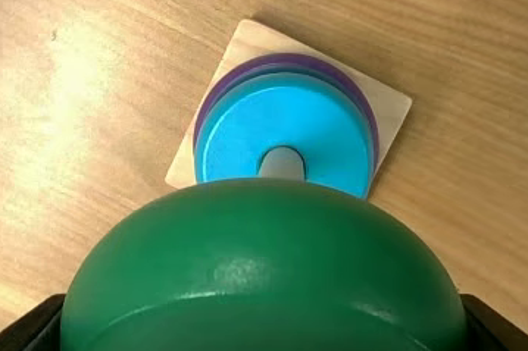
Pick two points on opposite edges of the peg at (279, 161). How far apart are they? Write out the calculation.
Physical span ≈ 1.3 cm
Edge pixels: (262, 160), (303, 164)
Span in pixels = √((303 − 262)² + (164 − 160)²) = 41 px
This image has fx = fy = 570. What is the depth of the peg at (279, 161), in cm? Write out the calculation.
Depth = focal length × physical span ÷ span in pixels = 570 × 1.3 ÷ 41 = 18.1 cm
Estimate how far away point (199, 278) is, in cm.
7.2
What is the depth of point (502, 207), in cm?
27.4
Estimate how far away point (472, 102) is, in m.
0.27
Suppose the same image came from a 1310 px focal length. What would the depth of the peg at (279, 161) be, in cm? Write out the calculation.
Depth = focal length × physical span ÷ span in pixels = 1310 × 1.3 ÷ 41 = 41.5 cm
